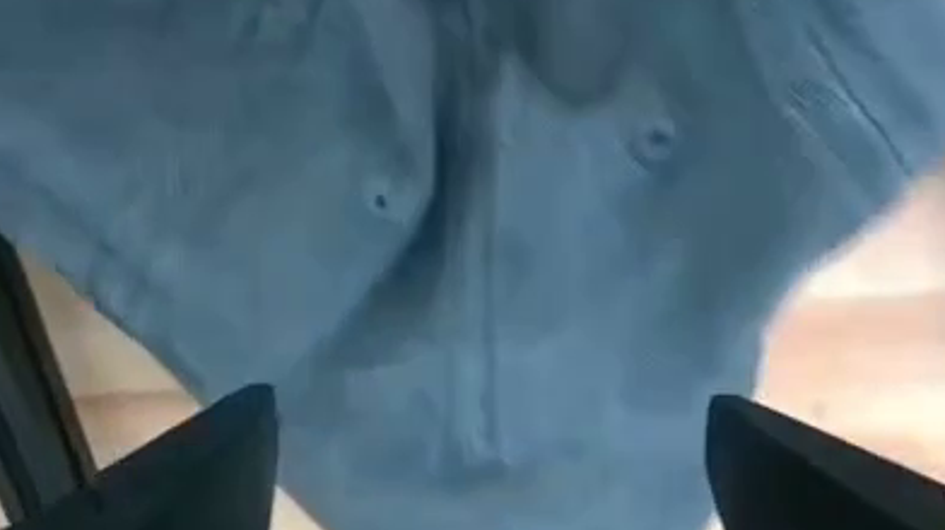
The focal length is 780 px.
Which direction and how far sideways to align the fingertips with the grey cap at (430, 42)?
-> Left by 0.010 m.
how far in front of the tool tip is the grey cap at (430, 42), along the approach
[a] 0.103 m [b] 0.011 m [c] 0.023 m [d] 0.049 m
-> [d]
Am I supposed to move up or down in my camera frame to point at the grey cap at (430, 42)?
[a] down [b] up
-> [b]
